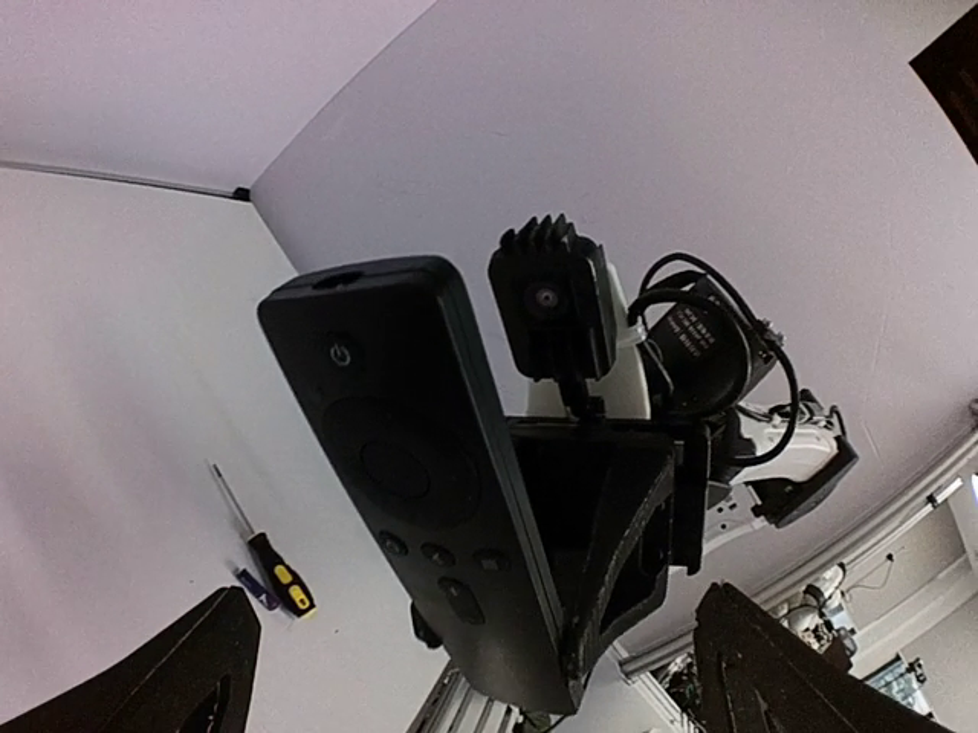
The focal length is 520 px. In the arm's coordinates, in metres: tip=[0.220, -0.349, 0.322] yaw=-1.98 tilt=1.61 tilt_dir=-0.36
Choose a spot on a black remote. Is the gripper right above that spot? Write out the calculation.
Black remote: at (375, 342)
Going straight down, the gripper lands: below the image
Gap right in the image ≈ -0.052 m
Gap up in the image ≈ 0.008 m
Image right, in the arm's axes = (cos(yaw), sin(yaw)) = (cos(-1.98), sin(-1.98)) = (-0.398, -0.917)
Image up, in the arm's axes = (-sin(yaw), cos(yaw)) = (0.917, -0.398)
Move = gap right × image right + gap up × image up = -0.052 × (-0.398, -0.917) + 0.008 × (0.917, -0.398) = (0.028, 0.044) m
Goal = tip + move = (0.220, -0.349) + (0.028, 0.044) = (0.248, -0.305) m
Distance to move = √(0.028² + 0.044²) = 0.052 m
Lined up (within 0.02 m)? 0.052 ≥ 0.02, so no
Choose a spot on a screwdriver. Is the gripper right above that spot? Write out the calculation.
Screwdriver: at (286, 584)
Going straight down, the gripper lands: below the image
Gap right in the image ≈ 0.070 m
Gap up in the image ≈ 0.225 m
Image right, in the arm's axes = (cos(yaw), sin(yaw)) = (cos(-1.98), sin(-1.98)) = (-0.398, -0.917)
Image up, in the arm's axes = (-sin(yaw), cos(yaw)) = (0.917, -0.398)
Move = gap right × image right + gap up × image up = 0.070 × (-0.398, -0.917) + 0.225 × (0.917, -0.398) = (0.178, -0.154) m
Goal = tip + move = (0.220, -0.349) + (0.178, -0.154) = (0.398, -0.503) m
Distance to move = √(0.178² + (-0.154)²) = 0.235 m
Lined up (within 0.02 m)? 0.235 ≥ 0.02, so no
